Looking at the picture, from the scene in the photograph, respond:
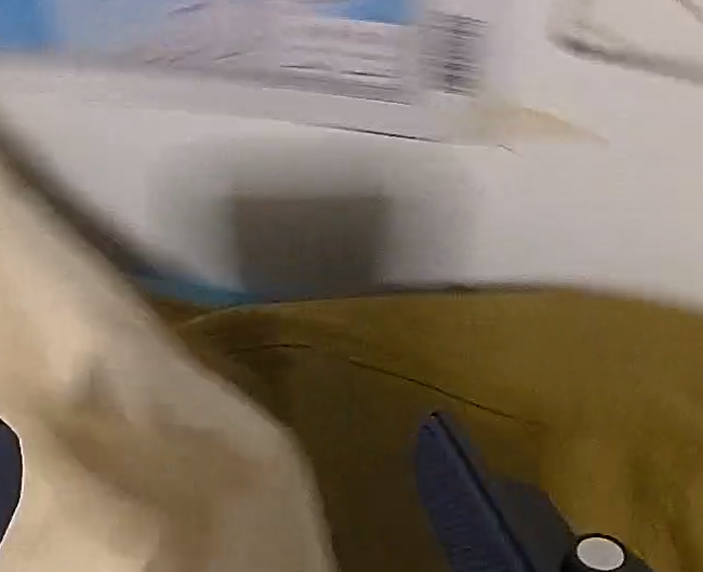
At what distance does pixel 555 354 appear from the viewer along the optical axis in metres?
0.204

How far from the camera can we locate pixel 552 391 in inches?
7.86

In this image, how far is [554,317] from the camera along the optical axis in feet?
0.688

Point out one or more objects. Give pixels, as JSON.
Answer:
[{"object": "mustard garment", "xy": [623, 454]}]

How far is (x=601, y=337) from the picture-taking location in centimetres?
20.6

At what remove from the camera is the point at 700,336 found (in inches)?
8.04

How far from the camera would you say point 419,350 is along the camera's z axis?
21.0cm
